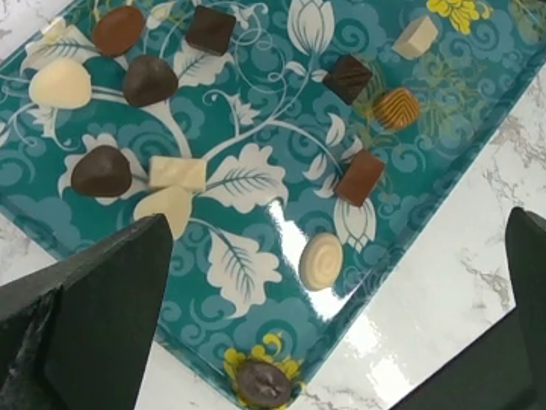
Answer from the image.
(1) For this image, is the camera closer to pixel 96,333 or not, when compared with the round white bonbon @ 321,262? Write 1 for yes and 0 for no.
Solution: 1
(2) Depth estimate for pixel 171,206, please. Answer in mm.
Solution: Around 366 millimeters
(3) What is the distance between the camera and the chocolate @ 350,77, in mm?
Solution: Around 398 millimeters
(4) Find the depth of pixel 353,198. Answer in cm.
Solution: Around 39.1 centimeters
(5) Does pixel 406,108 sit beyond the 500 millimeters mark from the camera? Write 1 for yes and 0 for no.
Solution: 0
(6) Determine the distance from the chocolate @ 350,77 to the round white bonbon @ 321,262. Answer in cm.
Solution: Around 12.6 centimeters
